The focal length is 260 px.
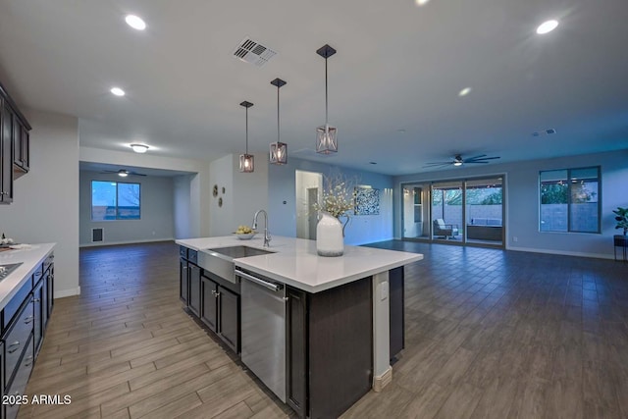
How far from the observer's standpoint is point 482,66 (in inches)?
103

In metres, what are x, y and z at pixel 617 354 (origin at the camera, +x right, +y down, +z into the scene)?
(2.65, 1.27, 2.29)

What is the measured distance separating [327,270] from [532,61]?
2.86 meters

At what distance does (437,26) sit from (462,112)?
2.20m

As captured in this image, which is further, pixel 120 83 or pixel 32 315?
pixel 120 83

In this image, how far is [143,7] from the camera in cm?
185

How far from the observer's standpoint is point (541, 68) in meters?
2.67

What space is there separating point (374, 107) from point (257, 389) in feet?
11.5

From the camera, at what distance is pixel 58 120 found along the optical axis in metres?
3.82

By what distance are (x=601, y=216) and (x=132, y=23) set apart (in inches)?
393

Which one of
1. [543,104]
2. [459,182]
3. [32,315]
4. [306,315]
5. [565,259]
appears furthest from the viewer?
[459,182]

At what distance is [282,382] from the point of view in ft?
5.56

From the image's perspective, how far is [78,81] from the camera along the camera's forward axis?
2.92m

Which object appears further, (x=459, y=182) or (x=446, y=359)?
(x=459, y=182)

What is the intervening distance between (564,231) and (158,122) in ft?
33.2

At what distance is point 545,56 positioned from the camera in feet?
8.07

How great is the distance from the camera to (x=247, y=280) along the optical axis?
1975 mm

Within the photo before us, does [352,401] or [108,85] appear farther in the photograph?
[108,85]

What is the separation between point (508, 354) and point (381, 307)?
55.0 inches

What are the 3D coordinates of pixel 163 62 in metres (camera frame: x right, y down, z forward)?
(-1.47, -1.43, 2.55)

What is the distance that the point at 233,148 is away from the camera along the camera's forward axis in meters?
6.16

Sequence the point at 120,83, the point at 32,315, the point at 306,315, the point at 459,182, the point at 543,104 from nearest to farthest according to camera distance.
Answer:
the point at 306,315 < the point at 32,315 < the point at 120,83 < the point at 543,104 < the point at 459,182

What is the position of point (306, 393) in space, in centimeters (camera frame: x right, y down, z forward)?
(-4, 108, 154)
